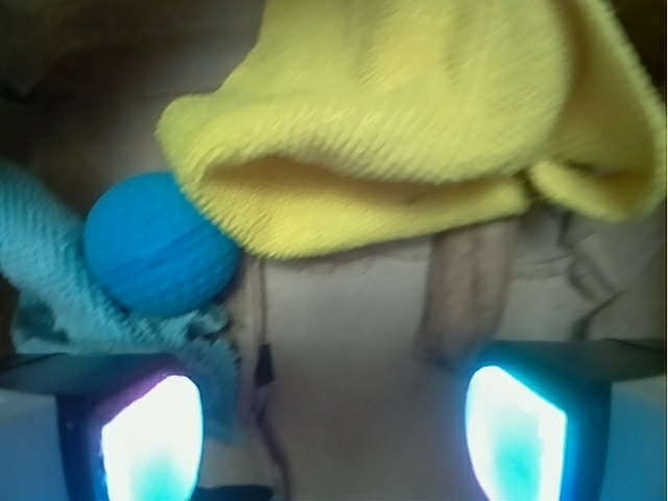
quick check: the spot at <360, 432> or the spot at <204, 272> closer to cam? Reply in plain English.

For the spot at <360, 432> versus the spot at <204, 272>, closer to the camera is the spot at <204, 272>.

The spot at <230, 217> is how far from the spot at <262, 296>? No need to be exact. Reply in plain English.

Going straight from the spot at <262, 296> to the spot at <230, 217> covers 4 cm.

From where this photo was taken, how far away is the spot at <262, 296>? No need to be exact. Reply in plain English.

The estimated depth of the spot at <262, 296> from the camera is 12 cm.

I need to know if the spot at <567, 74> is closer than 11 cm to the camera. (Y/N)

Y

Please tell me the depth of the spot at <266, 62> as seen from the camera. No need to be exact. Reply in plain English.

The estimated depth of the spot at <266, 62> from the camera is 10 cm.

